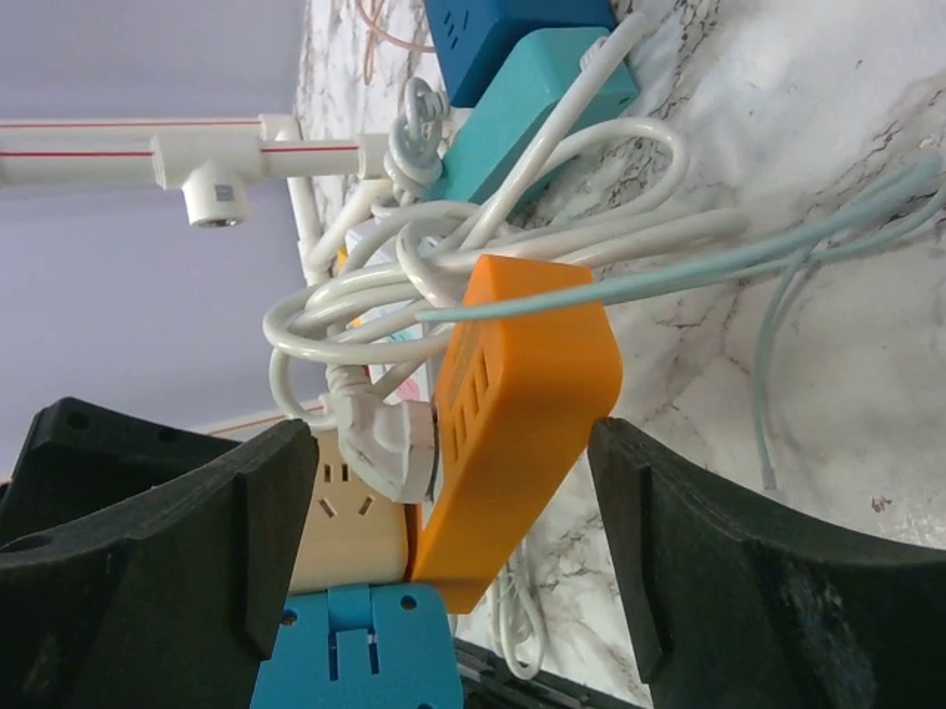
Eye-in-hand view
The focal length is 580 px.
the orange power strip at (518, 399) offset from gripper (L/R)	Right 16mm.
